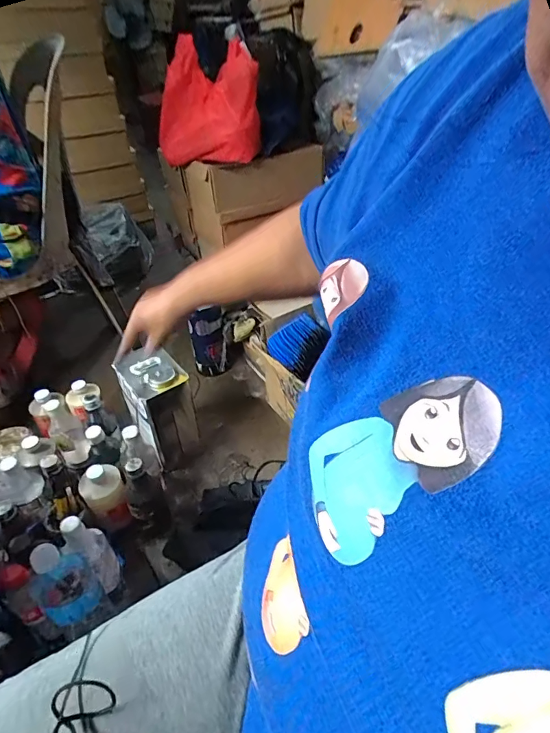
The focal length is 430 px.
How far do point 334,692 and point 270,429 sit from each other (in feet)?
2.940

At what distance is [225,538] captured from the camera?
0.798m

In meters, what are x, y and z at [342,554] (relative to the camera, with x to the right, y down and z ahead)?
(0.027, 0.075, 0.170)

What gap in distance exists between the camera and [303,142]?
42.08 inches

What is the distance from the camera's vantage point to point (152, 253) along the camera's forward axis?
165.7cm

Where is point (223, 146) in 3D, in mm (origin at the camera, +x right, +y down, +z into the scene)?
(-114, -486, 942)

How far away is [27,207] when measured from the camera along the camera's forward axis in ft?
2.700

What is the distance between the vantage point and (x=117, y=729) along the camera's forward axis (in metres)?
0.266

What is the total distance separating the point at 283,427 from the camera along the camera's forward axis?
1.077 meters

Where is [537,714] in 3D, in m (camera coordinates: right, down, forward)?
(0.070, 0.092, 0.113)

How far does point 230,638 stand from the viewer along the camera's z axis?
297 millimetres

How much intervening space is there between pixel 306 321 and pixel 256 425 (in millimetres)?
315

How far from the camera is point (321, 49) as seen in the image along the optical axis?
0.891 meters

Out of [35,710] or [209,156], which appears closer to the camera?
[35,710]

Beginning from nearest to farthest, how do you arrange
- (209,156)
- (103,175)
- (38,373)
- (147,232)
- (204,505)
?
(204,505) < (209,156) < (38,373) < (103,175) < (147,232)

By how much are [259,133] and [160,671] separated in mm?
1035

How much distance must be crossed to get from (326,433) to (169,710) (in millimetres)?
227

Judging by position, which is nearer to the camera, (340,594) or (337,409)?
(340,594)

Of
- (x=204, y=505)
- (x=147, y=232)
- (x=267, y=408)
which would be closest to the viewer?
(x=204, y=505)

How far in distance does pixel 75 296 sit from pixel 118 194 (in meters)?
0.500

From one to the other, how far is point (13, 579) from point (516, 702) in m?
0.689

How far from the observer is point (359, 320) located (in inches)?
8.02

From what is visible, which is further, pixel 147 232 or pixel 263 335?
pixel 147 232
